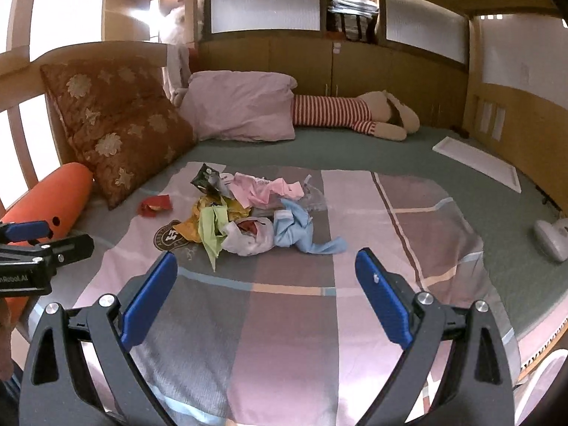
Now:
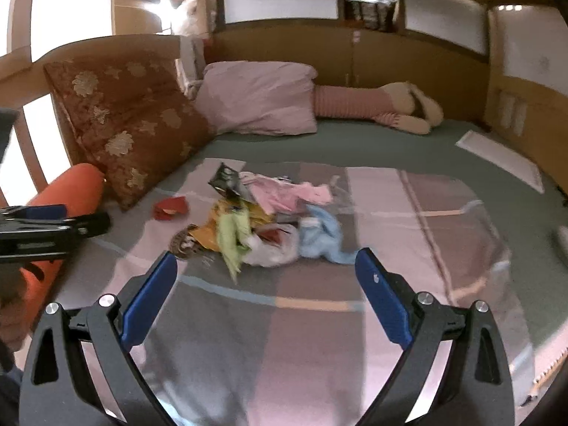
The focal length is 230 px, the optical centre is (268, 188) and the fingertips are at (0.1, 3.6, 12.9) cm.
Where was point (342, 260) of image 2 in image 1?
[313, 250]
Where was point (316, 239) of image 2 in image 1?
[289, 230]
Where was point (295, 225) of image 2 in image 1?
[270, 218]
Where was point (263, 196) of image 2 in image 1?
[241, 193]
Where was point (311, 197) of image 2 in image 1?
[285, 192]
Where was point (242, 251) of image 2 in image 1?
[220, 239]
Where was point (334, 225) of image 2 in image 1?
[306, 218]
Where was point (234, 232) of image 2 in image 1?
[214, 222]
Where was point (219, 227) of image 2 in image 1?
[200, 220]
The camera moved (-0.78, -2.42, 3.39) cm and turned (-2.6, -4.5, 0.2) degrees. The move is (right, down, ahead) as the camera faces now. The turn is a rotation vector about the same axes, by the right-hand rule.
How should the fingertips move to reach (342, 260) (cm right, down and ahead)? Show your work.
In image 1: (313, 250)
Lens distortion: too large to triangulate
Depth by eye ≈ 32.4 cm
Right of the camera ≈ 11.3 cm
Down from the camera ≈ 10.9 cm
From the fingertips = (right, down, depth) − fingertips = (11.3, 10.9, 32.4) − (0.1, 3.6, 12.9) = (11.2, 7.3, 19.5) cm
If I closed now, would that point be between the fingertips? no
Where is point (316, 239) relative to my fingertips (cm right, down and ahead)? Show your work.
In image 1: (289, 230)
Lens distortion: too large to triangulate
Depth by eye ≈ 31.7 cm
Right of the camera ≈ 6.9 cm
Down from the camera ≈ 7.2 cm
From the fingertips = (right, down, depth) − fingertips = (6.9, 7.2, 31.7) − (0.1, 3.6, 12.9) = (6.8, 3.6, 18.8) cm
If I closed now, would that point be between the fingertips? no
